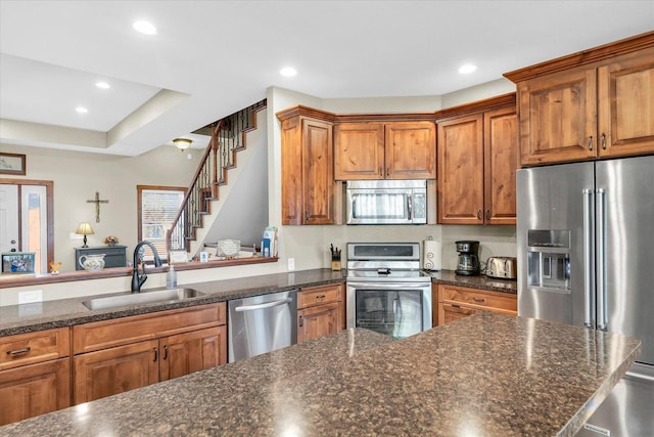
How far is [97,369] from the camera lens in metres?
2.15

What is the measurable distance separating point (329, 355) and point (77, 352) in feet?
4.98

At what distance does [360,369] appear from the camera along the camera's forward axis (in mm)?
971

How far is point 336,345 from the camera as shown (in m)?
1.62

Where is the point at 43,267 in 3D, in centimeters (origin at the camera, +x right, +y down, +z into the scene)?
(-480, 83, 643)

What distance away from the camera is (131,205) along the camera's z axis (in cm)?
741

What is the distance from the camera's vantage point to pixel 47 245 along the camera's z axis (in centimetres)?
650

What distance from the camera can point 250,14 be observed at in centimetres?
231

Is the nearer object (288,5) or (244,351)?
(288,5)

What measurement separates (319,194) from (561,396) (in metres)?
2.88

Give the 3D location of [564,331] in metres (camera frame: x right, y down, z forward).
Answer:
(0.83, 0.39, 1.33)

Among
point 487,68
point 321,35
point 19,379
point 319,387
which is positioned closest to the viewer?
point 319,387

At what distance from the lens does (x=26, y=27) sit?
246 centimetres

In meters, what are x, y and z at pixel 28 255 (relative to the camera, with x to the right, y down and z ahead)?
(-2.38, 0.29, 3.03)

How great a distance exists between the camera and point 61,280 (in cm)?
253

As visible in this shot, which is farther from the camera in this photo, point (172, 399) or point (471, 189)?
point (471, 189)

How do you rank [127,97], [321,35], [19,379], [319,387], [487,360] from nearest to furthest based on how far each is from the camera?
[319,387] → [487,360] → [19,379] → [321,35] → [127,97]

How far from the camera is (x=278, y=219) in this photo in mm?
3584

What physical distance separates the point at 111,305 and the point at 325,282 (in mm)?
1582

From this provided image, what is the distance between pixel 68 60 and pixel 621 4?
3837mm

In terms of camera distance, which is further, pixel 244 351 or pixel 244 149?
pixel 244 149

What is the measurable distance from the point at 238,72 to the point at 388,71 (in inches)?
50.1

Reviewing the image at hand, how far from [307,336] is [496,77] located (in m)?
2.77
